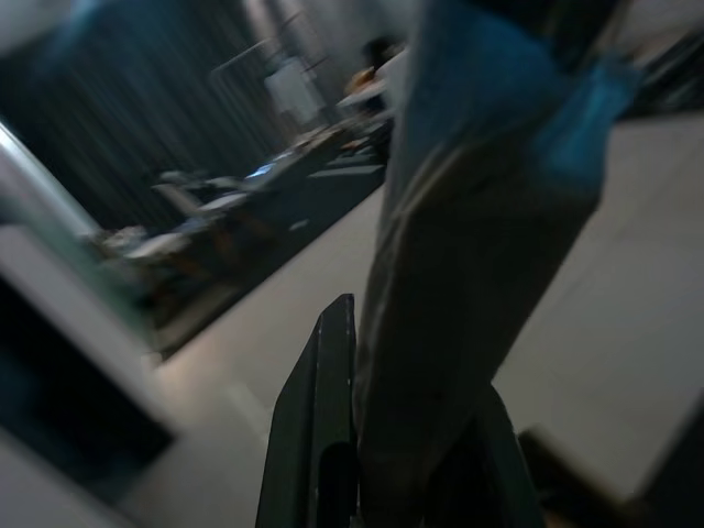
**depth of the thick grey-blue handle @ (473, 230)**
Approximately 5.9 cm

**Does the camera see the spot at pixel (69, 492) from a shorter distance than the spot at pixel (561, 122)?**
No

**Work out how far the spot at pixel (448, 294) is from the thick grey-blue handle @ (473, 230).**
Approximately 1.1 cm

